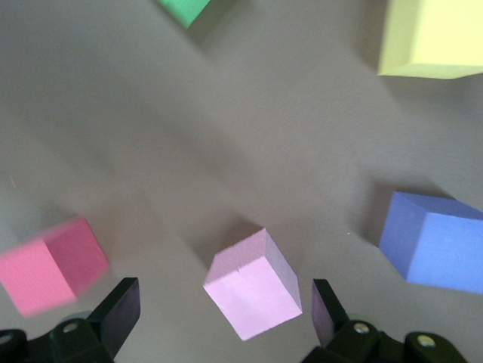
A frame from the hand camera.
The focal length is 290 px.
<question>In the picture, would the table block at pixel [432, 240] be moved right or left to get to the pink block at pixel [250, 281]?</question>
<answer>Left</answer>
<question>Which horizontal direction in the frame should the gripper slide to line up with the yellow block at pixel [433, 37]?</question>
<answer>Right</answer>
<question>Moving the pink block at pixel [250, 281] toward the yellow block at pixel [433, 37]: up or down, as seen in the picture?</question>
<answer>Up</answer>
<question>In the frame, which way do you look from the table block at pixel [432, 240] to find the yellow block at pixel [433, 37]: down or up?</question>
<answer>Up</answer>
